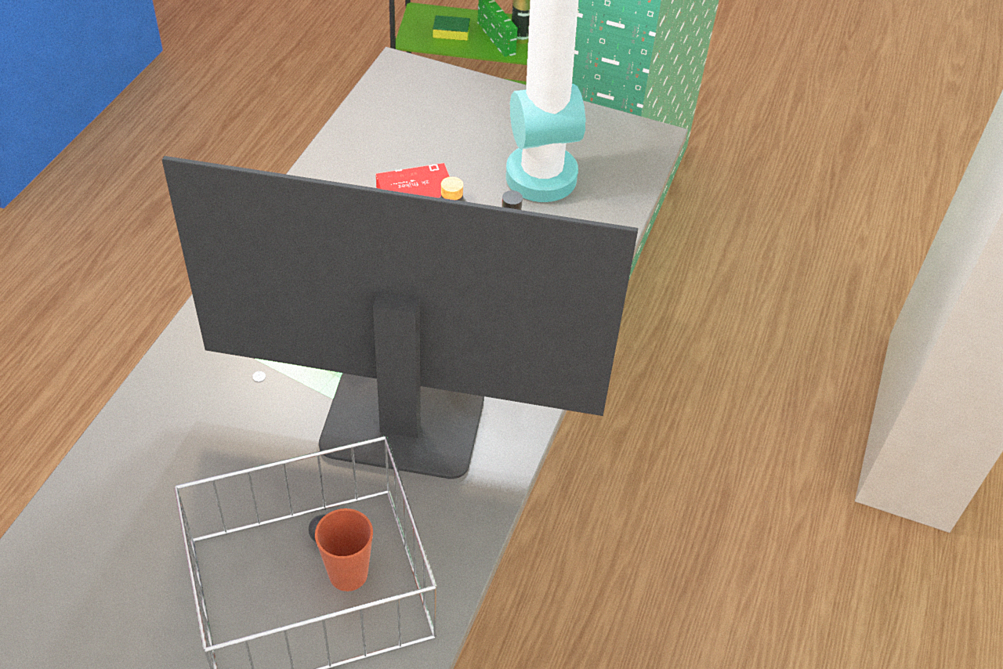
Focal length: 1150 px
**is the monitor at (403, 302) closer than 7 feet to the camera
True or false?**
True

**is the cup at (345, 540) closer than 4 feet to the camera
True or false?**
False

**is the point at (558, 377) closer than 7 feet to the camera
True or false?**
True

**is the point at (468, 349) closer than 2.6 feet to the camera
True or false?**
False

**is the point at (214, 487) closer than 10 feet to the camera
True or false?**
True

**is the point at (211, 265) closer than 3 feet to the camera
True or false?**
False

